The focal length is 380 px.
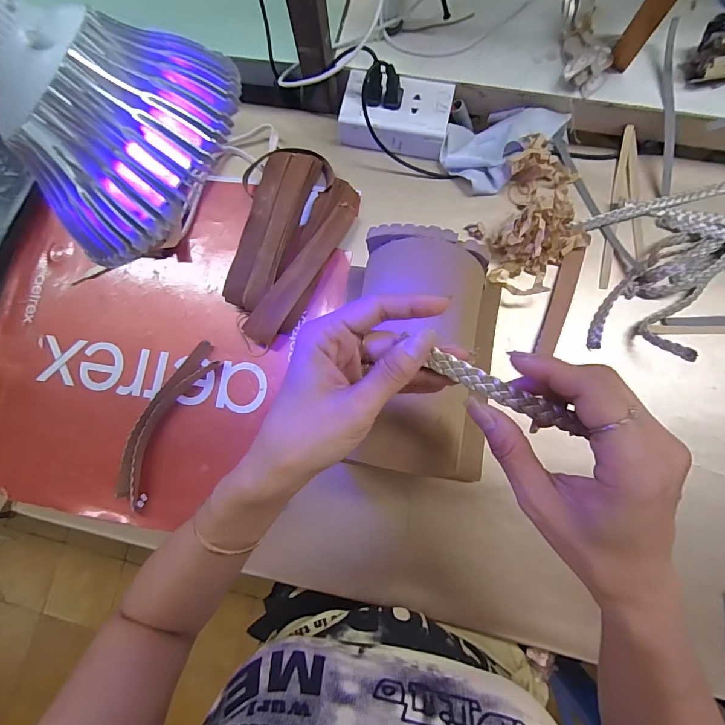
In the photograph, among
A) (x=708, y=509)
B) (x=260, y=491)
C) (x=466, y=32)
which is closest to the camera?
(x=260, y=491)

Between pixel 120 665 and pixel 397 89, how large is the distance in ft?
1.81

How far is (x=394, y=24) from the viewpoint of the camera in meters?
0.43

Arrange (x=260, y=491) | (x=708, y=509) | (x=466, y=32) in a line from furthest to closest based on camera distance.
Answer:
(x=466, y=32) > (x=708, y=509) > (x=260, y=491)

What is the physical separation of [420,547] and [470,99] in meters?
0.50

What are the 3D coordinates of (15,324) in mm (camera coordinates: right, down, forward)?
(-418, -46, 443)

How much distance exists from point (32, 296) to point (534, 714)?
613 millimetres

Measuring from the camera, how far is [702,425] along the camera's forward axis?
1.273 feet

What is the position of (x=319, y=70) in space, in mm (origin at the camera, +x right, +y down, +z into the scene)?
(-47, -312, 401)

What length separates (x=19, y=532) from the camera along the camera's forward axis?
1067 millimetres

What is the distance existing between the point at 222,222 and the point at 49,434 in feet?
1.02

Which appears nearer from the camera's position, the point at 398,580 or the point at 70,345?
the point at 398,580

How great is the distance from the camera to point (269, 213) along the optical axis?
0.41 metres

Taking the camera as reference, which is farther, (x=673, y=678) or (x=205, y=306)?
(x=205, y=306)

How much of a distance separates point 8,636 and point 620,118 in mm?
1774

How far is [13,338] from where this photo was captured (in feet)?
1.45

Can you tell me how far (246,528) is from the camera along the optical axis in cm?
24.7

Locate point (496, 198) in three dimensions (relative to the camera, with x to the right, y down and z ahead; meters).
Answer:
(0.153, -0.188, 0.440)

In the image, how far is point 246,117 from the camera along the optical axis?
455 millimetres

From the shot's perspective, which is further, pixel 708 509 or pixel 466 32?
pixel 466 32

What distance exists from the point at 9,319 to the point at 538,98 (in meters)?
0.67

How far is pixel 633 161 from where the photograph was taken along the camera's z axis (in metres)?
0.43

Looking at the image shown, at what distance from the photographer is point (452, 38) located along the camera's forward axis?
430mm
